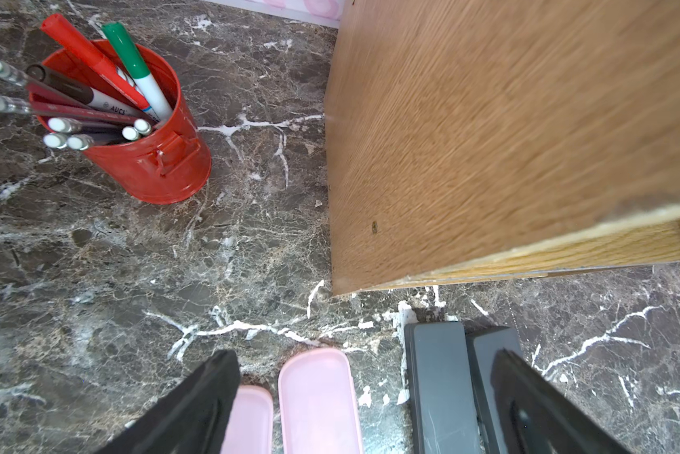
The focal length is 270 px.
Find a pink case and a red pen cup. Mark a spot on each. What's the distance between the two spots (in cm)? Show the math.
Pink case: at (317, 395), depth ≈ 26.8 cm
Red pen cup: at (161, 166), depth ≈ 23.2 cm
Gap across the image ≈ 24.3 cm
Depth gap = 26.8 - 23.2 = 3.6 cm
Straight-line distance = √(gap across the image² + depth gap²) = √(24.3² + 3.6²) = 24.6 cm
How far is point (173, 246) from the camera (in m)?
0.290
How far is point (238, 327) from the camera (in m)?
0.285
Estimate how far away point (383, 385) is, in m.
0.307
